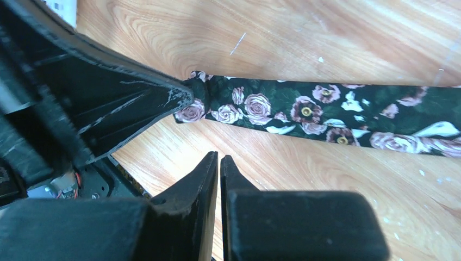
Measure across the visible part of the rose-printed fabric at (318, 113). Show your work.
Real size ≈ 4.5 cm
Edges: (317, 140), (320, 82)
Size in the image = √((320 - 317)² + (140 - 82)²) = 58 px
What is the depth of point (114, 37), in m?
0.268
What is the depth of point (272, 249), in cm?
2.9
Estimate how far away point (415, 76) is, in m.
0.153
